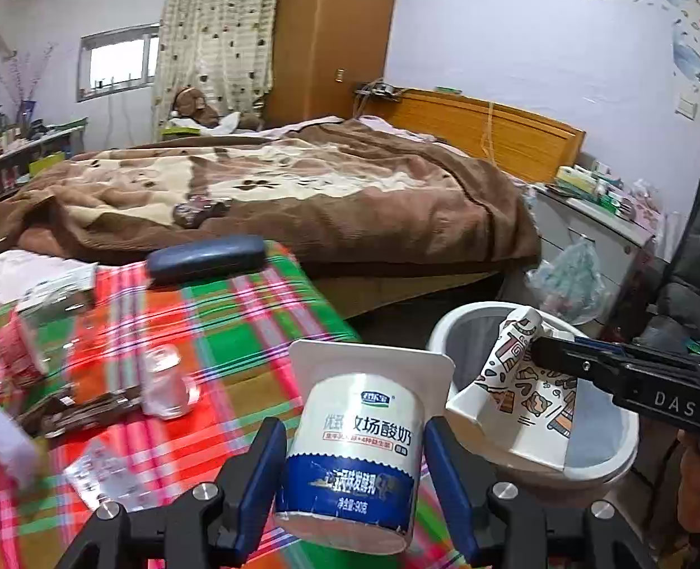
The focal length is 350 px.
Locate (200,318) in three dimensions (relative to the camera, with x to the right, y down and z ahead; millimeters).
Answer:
(-141, 28, 303)

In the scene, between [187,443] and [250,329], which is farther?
[250,329]

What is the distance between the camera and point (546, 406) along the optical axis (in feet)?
0.515

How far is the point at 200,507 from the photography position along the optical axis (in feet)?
0.202

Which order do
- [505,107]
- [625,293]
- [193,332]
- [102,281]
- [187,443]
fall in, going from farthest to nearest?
[505,107]
[625,293]
[102,281]
[193,332]
[187,443]

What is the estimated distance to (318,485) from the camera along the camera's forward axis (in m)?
0.084

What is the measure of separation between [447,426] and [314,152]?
1417mm

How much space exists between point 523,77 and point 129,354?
5.726ft

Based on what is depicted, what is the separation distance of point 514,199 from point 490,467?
1.081m

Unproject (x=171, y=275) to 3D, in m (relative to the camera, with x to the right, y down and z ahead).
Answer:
(-0.197, -0.015, 0.345)

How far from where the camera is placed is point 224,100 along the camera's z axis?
222.4 centimetres

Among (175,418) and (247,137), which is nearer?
(175,418)

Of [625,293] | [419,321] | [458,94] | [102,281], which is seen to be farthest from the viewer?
[458,94]

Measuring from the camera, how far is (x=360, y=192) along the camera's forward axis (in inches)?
31.91

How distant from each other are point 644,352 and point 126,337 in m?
0.400

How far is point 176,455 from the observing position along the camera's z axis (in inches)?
7.14

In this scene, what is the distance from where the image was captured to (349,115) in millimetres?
2056

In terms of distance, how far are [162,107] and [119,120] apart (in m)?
0.344

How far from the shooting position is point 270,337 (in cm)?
28.9

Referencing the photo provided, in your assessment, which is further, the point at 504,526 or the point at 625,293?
the point at 625,293

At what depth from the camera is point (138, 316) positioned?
29.3cm

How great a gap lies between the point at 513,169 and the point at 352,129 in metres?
0.877

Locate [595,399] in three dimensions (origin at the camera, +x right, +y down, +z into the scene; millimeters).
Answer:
(281, 119, 303)
